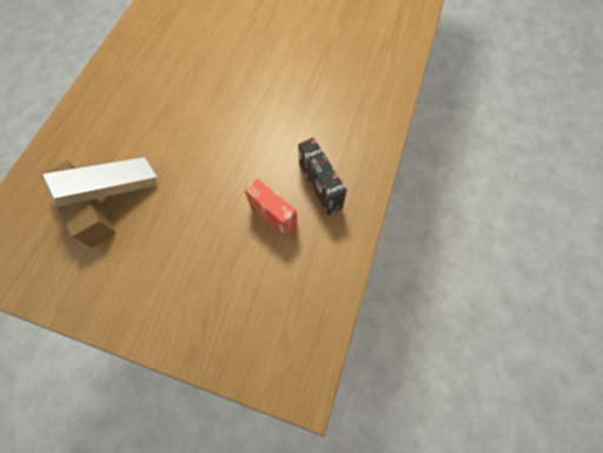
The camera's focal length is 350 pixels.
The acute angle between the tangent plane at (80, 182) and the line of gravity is 60 degrees.
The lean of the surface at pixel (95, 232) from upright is 0 degrees.
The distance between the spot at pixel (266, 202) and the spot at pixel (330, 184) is 89 mm.
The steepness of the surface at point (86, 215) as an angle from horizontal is 1 degree.
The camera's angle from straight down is 21 degrees.
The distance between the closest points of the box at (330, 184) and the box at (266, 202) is 47 mm.
